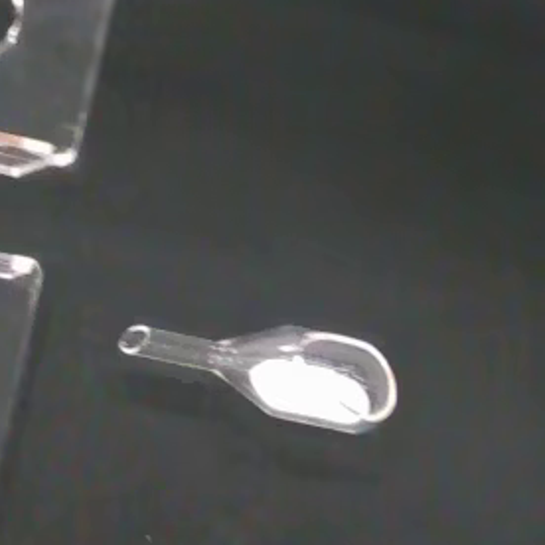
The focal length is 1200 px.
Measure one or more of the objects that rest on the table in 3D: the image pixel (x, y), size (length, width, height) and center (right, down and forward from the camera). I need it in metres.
1. clear glass scoop: [293, 374], [0.103, 0.031, 0.016], [-0.005, 0.038, 0.457] m

